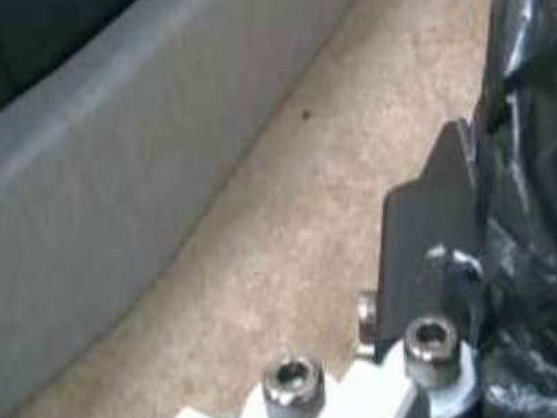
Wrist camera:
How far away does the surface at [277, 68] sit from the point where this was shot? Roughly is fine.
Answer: 74 centimetres.
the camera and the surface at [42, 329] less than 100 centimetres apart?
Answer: Yes.
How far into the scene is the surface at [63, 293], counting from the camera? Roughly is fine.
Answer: 57 centimetres.
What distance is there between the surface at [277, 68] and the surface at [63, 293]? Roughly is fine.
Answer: 28 centimetres.
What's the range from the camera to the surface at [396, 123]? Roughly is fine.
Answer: 72 centimetres.
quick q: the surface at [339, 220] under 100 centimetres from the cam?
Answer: Yes.
